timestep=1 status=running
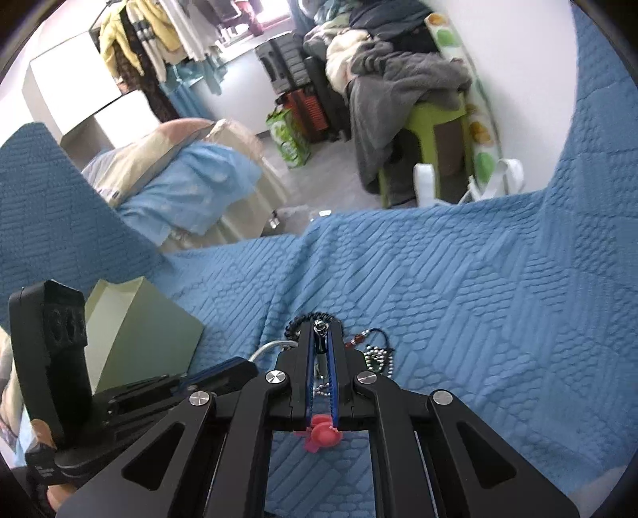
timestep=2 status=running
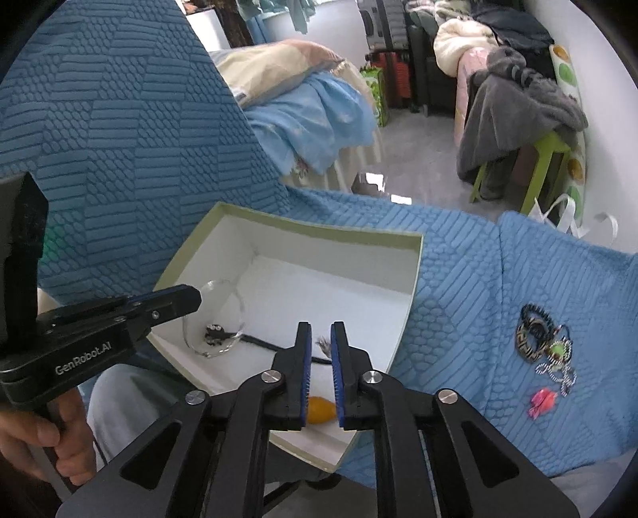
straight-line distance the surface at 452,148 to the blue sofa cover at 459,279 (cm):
109.4
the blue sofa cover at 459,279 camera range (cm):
25.6
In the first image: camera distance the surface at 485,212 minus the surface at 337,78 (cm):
-64.0
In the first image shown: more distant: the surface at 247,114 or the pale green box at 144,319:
surface at 247,114
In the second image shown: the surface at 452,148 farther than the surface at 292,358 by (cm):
91.0
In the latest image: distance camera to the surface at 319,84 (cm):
46.0
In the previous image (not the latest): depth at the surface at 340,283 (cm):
26.0
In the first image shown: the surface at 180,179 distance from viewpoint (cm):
52.9
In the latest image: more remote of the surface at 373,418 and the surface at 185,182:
surface at 185,182
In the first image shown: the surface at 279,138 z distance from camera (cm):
128.0
